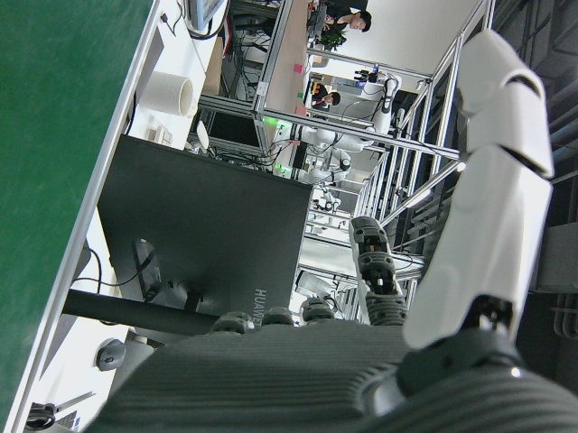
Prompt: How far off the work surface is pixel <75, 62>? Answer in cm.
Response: 0.0 centimetres

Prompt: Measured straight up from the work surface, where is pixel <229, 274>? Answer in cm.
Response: 2.5 centimetres

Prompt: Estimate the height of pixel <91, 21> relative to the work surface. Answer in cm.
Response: 0.0 centimetres

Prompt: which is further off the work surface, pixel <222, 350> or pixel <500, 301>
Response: pixel <500, 301>

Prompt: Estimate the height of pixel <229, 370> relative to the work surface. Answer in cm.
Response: 13.3 centimetres

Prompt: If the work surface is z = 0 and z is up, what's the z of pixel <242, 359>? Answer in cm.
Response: 13.5 centimetres

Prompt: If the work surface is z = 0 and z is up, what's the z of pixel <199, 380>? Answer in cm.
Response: 12.7 centimetres

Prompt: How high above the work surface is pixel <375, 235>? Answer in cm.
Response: 17.2 centimetres

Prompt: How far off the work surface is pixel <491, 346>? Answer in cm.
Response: 17.6 centimetres

